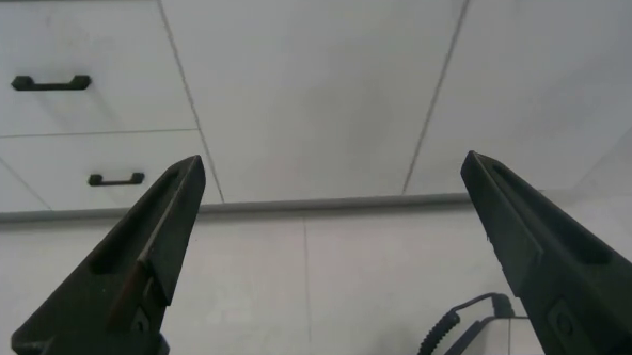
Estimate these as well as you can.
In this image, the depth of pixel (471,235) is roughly 79.2 centimeters.
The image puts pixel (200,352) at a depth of 60.7 centimeters.
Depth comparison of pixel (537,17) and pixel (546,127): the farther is pixel (546,127).
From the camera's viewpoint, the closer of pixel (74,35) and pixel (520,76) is pixel (74,35).
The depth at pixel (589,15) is 45.4 centimeters.
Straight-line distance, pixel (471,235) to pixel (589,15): 48.3 centimeters.
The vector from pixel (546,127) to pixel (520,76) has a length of 14.5 centimeters.
